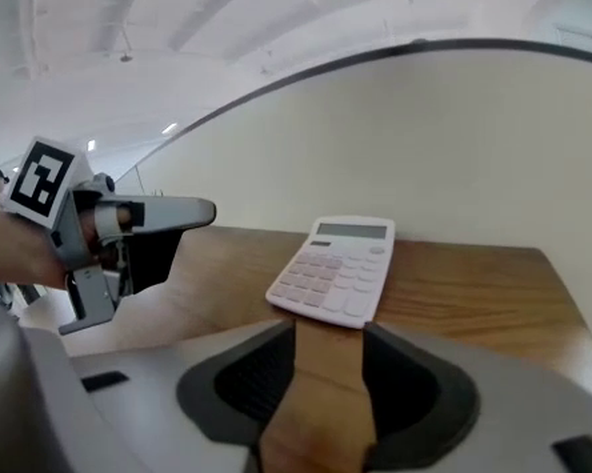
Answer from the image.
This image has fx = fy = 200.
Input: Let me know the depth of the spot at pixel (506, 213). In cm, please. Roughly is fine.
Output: Around 17 cm
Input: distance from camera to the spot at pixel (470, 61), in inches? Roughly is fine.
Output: Around 5 in
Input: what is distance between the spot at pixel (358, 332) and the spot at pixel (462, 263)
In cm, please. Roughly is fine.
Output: Around 16 cm
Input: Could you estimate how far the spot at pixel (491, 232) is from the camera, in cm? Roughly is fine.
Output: Around 19 cm
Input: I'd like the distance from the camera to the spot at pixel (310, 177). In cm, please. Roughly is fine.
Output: Around 32 cm
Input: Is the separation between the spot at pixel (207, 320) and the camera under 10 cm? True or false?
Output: False
